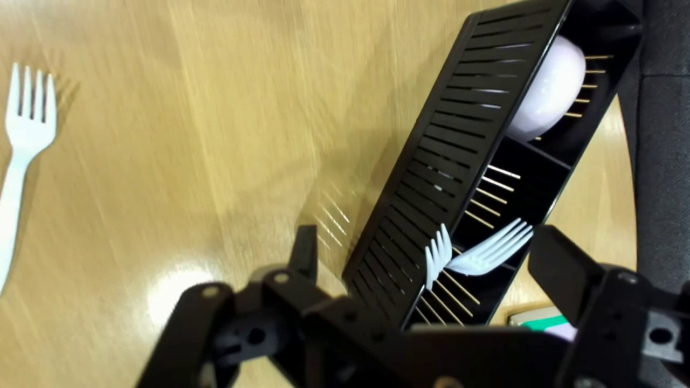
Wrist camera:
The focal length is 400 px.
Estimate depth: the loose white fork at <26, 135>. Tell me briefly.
The loose white fork at <26, 135> sits 23.9 centimeters from the camera.
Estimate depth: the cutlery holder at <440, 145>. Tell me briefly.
The cutlery holder at <440, 145> sits 28.2 centimeters from the camera.
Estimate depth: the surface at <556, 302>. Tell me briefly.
The surface at <556, 302> sits 14.0 centimeters from the camera.
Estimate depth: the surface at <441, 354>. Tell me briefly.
The surface at <441, 354> sits 7.8 centimeters from the camera.
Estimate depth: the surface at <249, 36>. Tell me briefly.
The surface at <249, 36> sits 26.7 centimeters from the camera.
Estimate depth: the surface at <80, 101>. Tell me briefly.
The surface at <80, 101> sits 24.7 centimeters from the camera.
